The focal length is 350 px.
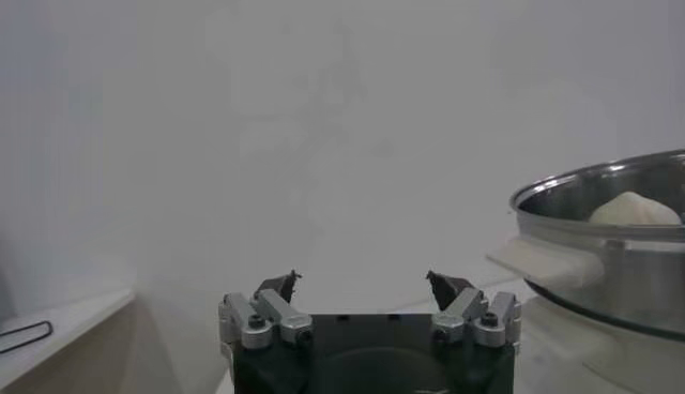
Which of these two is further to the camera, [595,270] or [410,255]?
[410,255]

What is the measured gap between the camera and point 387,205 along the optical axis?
66.0 cm

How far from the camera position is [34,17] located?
59.0 cm

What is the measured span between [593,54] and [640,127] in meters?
0.161

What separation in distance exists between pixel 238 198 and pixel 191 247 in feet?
0.431

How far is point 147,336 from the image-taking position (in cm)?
68.7

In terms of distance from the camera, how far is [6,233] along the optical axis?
0.642 metres

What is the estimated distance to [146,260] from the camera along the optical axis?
0.662 metres

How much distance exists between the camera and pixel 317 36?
0.612 meters

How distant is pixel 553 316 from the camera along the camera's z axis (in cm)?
28.9

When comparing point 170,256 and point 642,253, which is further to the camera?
point 170,256

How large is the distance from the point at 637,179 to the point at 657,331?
0.239 metres

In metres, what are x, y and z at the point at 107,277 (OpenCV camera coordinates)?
(-0.450, 0.151, 0.664)

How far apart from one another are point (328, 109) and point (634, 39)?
0.552m

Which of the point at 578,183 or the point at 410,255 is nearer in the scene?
the point at 578,183

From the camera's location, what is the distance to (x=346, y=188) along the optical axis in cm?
65.3

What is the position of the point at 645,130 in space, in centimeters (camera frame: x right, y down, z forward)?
(55.1, -12.5, 63.6)

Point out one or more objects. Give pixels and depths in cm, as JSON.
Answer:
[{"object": "steamer", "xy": [610, 268], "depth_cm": 23.6}]
